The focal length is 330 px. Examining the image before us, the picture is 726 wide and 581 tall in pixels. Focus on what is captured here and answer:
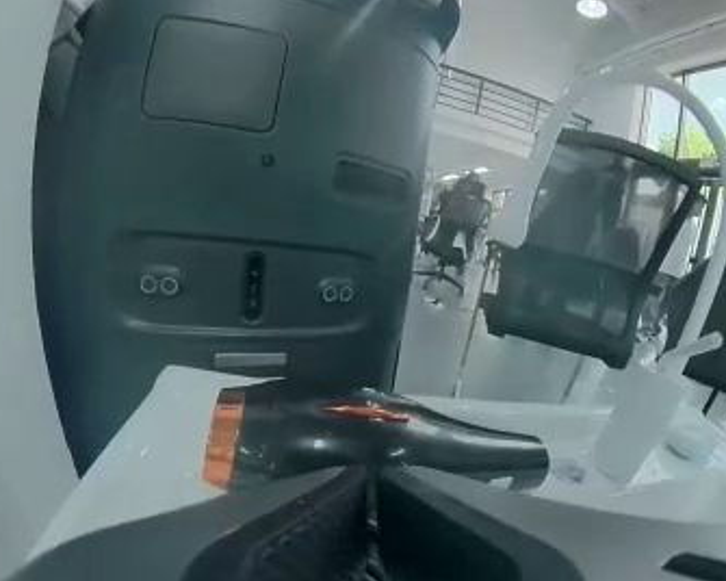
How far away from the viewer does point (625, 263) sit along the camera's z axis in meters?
0.79

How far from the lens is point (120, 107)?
301 mm

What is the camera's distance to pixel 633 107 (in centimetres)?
439.5

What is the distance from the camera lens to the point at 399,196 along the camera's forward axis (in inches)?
18.63

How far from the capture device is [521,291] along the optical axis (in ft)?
2.96

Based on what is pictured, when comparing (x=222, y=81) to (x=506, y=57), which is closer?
(x=222, y=81)

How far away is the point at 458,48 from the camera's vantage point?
18.006 ft

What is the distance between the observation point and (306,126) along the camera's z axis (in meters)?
0.38

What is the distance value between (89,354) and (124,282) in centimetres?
11.2

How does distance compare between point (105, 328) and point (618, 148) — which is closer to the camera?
point (105, 328)

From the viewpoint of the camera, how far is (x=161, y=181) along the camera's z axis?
1.113ft

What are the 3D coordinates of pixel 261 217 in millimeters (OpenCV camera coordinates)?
(-125, -90, 390)

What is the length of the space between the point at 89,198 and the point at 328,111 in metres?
0.31

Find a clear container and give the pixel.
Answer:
(640, 415)

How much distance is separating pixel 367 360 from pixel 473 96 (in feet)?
22.04

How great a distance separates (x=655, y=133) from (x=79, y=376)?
7.29m

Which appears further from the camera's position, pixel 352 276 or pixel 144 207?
pixel 352 276

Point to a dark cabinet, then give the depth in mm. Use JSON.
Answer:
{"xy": [241, 163], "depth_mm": 364}

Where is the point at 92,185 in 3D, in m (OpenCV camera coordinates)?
(-0.317, -0.125, 0.316)
